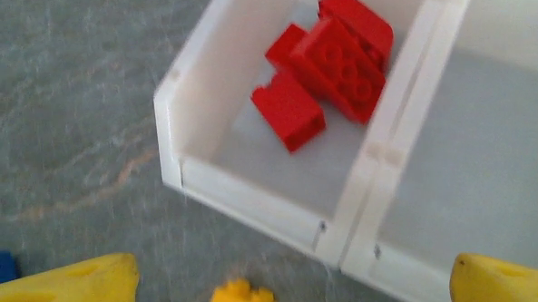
Suppose someone nudged the long red plastic brick at (374, 32) farther from the gripper. In the camera's view, would it shift right or left? Answer in JSON.

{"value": "right"}

Cropping slivers off the image's lower edge, which object is lost sooner, the red lego at (295, 117) or the long red plastic brick at (374, 32)? Answer in JSON.

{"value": "the red lego"}

